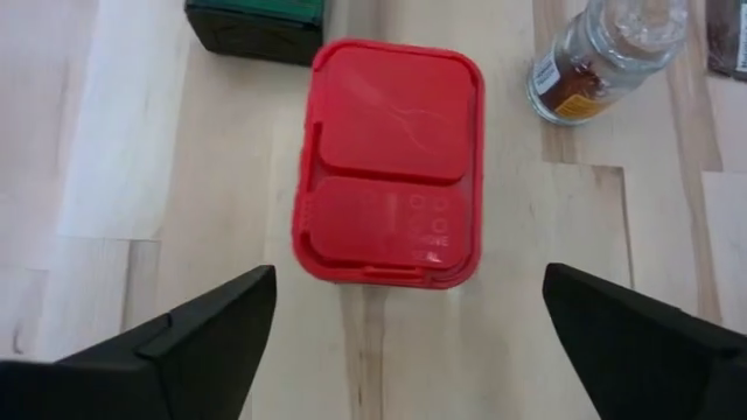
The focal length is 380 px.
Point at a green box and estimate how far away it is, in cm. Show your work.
Location: (271, 29)
Opposite edges: (196, 32), (322, 32)
Size in pixels = 322 - 196 = 126 px
True size ≈ 5.7 cm
Depth = focal length · true size / size in pixels = 380 · 5.7 / 126 = 17.2 cm
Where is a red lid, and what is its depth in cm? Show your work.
Location: (390, 191)
Opposite edges: (383, 283), (399, 46)
Size in pixels = √((399 - 383)² + (283 - 46)²) = 238 px
True size ≈ 6.2 cm
Depth = focal length · true size / size in pixels = 380 · 6.2 / 238 = 9.9 cm
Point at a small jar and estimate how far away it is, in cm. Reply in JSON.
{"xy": [621, 41], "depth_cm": 14.0}
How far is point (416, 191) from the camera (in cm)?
9.4
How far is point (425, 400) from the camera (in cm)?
16.1
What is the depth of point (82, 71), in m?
0.172
